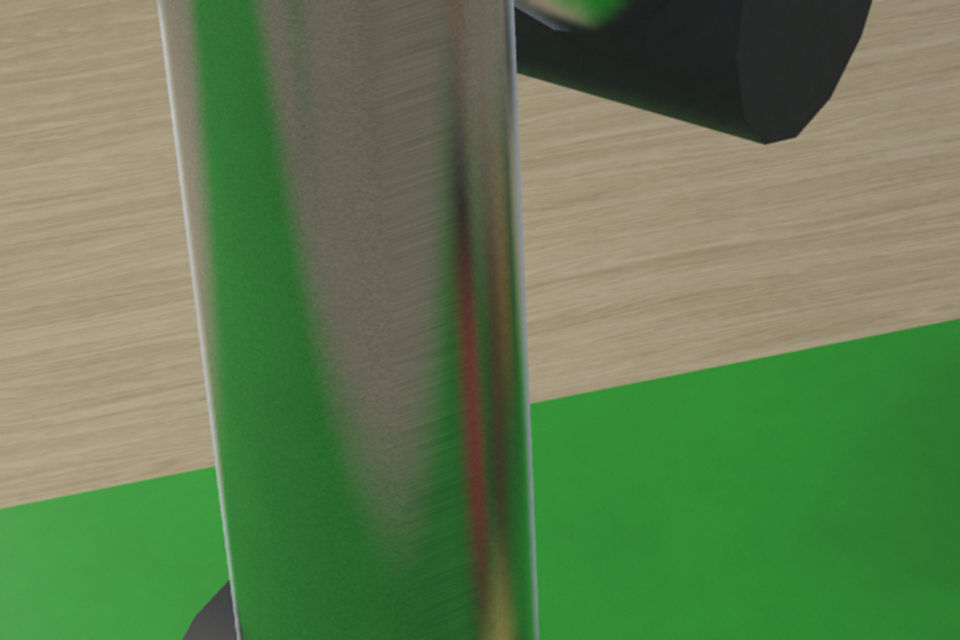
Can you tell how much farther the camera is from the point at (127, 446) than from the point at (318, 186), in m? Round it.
The depth of the point at (127, 446) exceeds that of the point at (318, 186) by 1.47 m.

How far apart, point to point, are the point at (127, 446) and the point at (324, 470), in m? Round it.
The straight-line distance between the point at (127, 446) and the point at (324, 470) is 1.43 m.

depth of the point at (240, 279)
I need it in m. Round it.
The z-distance from the camera to the point at (240, 279) is 0.70 m.

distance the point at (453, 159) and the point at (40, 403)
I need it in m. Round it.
A straight line from the point at (453, 159) to the point at (40, 403) would be 1.54 m long.

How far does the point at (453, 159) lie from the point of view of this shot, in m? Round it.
The point at (453, 159) is at a depth of 0.68 m.

